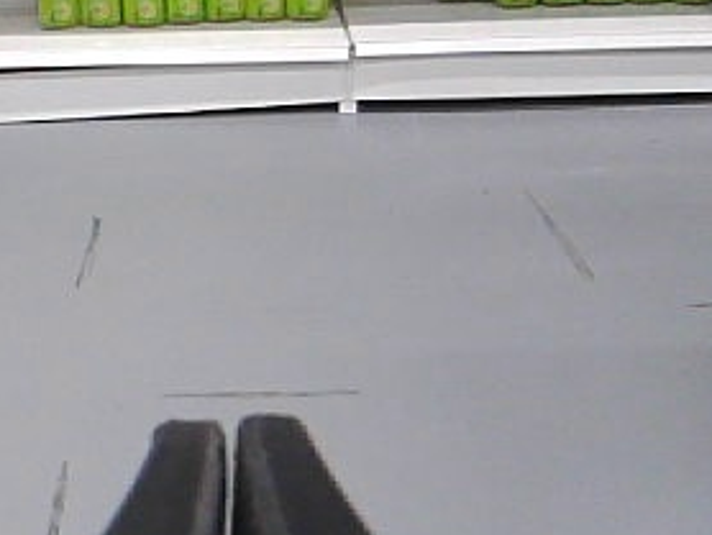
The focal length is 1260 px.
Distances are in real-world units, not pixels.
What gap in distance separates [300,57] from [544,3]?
25.51 inches

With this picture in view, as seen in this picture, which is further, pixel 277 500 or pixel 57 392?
pixel 57 392

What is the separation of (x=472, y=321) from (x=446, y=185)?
0.54 m

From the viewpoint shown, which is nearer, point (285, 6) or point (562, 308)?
point (562, 308)

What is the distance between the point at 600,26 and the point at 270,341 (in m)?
1.36

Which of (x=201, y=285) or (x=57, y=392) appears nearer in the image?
(x=57, y=392)

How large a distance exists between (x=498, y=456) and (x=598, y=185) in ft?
3.17

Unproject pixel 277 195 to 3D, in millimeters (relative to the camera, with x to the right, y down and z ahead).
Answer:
(-153, -139, 2466)

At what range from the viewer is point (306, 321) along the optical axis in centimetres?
203.2

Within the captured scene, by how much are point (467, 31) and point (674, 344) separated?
3.793ft

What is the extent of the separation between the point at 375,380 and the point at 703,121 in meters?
1.33

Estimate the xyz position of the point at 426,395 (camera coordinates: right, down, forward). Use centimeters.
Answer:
(9.7, 18.3, 184.6)

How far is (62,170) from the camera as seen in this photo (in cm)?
256.5

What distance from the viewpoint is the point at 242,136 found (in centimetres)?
273.6

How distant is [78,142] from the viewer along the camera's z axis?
271.0cm

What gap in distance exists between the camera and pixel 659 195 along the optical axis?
250.1 centimetres

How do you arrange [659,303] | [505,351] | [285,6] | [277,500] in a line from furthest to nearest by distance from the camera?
[285,6] > [659,303] > [505,351] > [277,500]

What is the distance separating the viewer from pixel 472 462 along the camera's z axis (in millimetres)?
1706

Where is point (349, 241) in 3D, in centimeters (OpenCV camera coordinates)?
(-1.3, -4.5, 228.9)

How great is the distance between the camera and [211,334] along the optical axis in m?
1.98

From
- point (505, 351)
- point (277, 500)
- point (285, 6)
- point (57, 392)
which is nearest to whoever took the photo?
point (277, 500)

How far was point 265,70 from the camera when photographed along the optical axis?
2812 millimetres

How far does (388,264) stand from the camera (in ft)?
7.25
